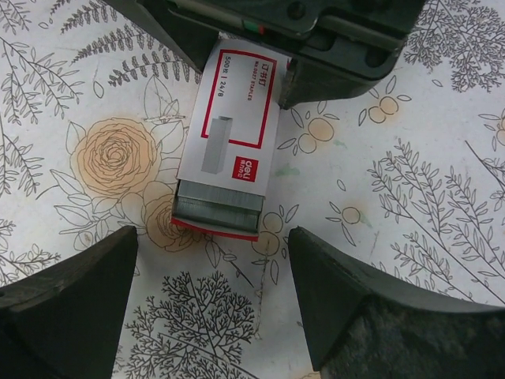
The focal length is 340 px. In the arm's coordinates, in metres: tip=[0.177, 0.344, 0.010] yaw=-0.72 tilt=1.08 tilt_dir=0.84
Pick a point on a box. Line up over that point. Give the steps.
Box: at (230, 142)
Where the gripper would land: (212, 235)
Error right in the picture ≈ 0.009 m
Error up in the picture ≈ 0.040 m
Picture right, in the arm's axes = (cos(yaw), sin(yaw)) = (cos(-0.72), sin(-0.72)) = (0.752, -0.659)
Picture up, in the arm's axes = (-sin(yaw), cos(yaw)) = (0.659, 0.752)
Move = error right * picture right + error up * picture up = 0.009 * (0.752, -0.659) + 0.040 * (0.659, 0.752) = (0.033, 0.024) m
Goal = tip + move = (0.177, 0.344) + (0.033, 0.024) = (0.210, 0.368) m
Distance to move = sqrt(0.033^2 + 0.024^2) = 0.041 m
Lined up before moving (within 0.02 m)? 0.041 >= 0.02, so no
